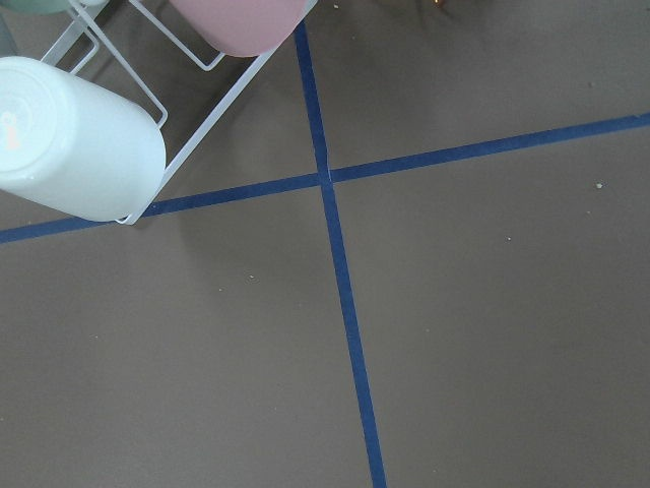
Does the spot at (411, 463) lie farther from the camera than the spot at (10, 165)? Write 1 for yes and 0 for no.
1
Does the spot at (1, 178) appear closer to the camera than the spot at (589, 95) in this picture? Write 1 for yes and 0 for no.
1
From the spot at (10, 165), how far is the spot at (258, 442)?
252 mm
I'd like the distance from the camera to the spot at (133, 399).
359 mm
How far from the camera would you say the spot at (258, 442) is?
354 mm
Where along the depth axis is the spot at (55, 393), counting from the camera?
362 mm
